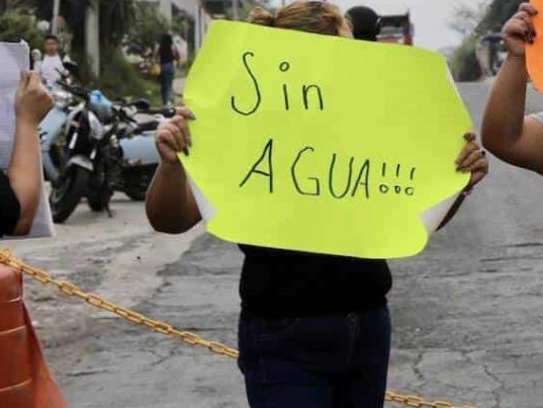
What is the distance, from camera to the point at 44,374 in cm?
511

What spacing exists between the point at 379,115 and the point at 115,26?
33.9m

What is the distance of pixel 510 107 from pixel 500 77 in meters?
0.09

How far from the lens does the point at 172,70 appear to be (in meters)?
36.6

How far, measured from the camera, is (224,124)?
13.2 feet

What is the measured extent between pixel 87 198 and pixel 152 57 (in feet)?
101

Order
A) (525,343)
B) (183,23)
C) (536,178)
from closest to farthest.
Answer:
1. (525,343)
2. (536,178)
3. (183,23)

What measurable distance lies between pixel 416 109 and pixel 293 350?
27.0 inches

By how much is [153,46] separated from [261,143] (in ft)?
146

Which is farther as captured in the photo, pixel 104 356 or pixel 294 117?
pixel 104 356

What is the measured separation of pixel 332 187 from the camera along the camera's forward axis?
401 centimetres

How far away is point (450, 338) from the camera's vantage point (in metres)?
9.14

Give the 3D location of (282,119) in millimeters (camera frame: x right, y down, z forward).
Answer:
(28, -212, 4048)

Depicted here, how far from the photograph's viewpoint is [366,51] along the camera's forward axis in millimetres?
4090

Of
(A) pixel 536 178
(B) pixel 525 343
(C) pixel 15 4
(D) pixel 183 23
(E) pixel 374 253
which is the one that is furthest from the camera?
(D) pixel 183 23

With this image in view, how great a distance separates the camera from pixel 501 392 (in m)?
7.73

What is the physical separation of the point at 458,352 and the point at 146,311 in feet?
8.39

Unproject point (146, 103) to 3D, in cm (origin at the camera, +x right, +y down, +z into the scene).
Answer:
(-143, -115, 1837)

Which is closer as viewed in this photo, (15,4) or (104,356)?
(104,356)

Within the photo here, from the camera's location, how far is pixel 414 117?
13.4 ft

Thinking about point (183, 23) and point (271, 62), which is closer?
point (271, 62)

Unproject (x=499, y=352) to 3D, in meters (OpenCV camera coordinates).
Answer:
(1.23, 0.81, 8.68)

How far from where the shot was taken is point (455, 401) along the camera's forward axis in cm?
761
